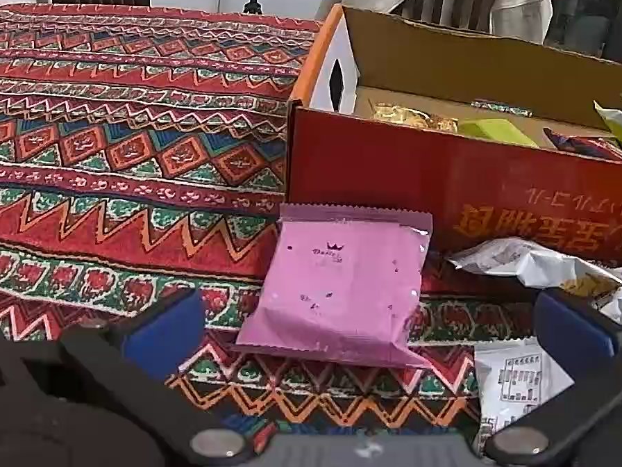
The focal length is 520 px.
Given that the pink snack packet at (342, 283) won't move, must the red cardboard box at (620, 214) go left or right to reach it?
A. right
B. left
B.
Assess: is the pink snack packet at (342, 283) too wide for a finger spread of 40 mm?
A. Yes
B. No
A.
